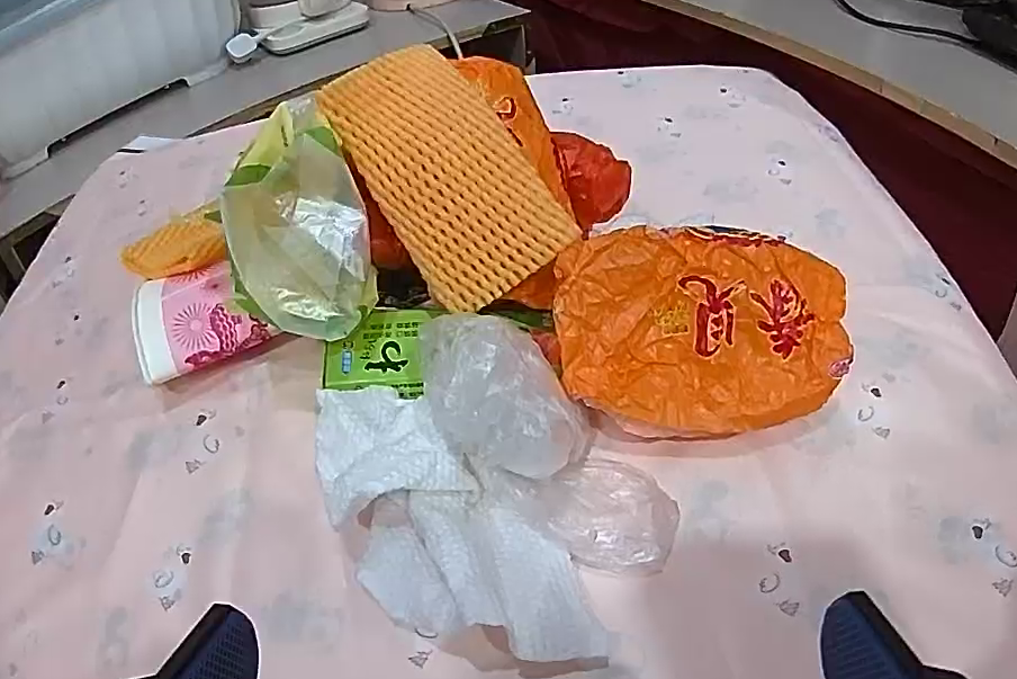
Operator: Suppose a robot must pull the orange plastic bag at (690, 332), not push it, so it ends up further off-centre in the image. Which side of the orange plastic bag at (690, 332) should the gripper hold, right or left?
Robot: Right
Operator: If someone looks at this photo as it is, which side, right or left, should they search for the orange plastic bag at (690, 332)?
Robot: Right
